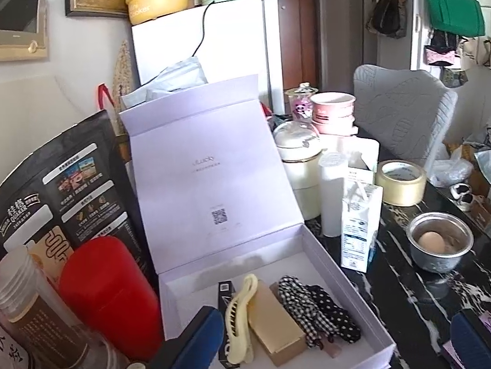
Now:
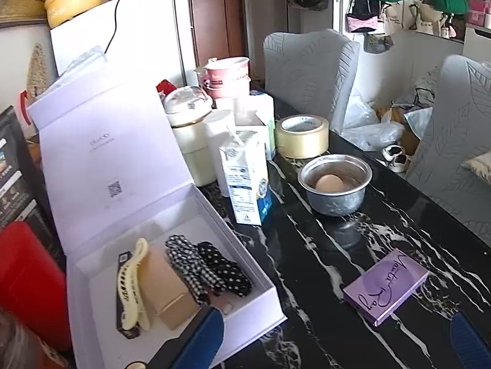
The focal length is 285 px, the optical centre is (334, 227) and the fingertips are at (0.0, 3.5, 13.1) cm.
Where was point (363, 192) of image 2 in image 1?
[463, 254]
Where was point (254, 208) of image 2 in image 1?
[363, 258]
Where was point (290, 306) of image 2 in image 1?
[393, 356]
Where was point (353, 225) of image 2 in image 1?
[447, 281]
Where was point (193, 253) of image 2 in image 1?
[308, 297]
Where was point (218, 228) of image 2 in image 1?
[330, 274]
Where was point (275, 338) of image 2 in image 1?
out of view
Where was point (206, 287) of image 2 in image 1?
[320, 332]
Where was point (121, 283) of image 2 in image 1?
[231, 319]
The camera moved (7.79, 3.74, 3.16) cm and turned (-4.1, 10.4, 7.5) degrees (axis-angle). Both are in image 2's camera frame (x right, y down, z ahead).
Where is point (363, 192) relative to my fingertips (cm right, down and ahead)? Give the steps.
Match in image 1: (463, 254)
Lens distortion: too large to triangulate
Depth ≈ 37.6 cm
Right of the camera = (x - centre x) · depth / focal length = (363 - 334) · 37.6 / 285 = 3.8 cm
Down from the camera = (y - centre y) · depth / focal length = (192 - 227) · 37.6 / 285 = -4.6 cm
Offset = (right, down, depth) - fingertips = (3.8, -4.6, 37.6) - (0.0, 3.5, 13.1) = (3.8, -8.1, 24.5) cm
Between the fingers? no
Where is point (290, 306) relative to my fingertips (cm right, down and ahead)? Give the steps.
Match in image 1: (393, 356)
Lens distortion: too large to triangulate
Depth ≈ 29.6 cm
Right of the camera ≈ -4.7 cm
Down from the camera ≈ 8.5 cm
Offset = (right, down, depth) - fingertips = (-4.7, 8.5, 29.6) - (0.0, 3.5, 13.1) = (-4.7, 5.0, 16.5) cm
Between the fingers? no
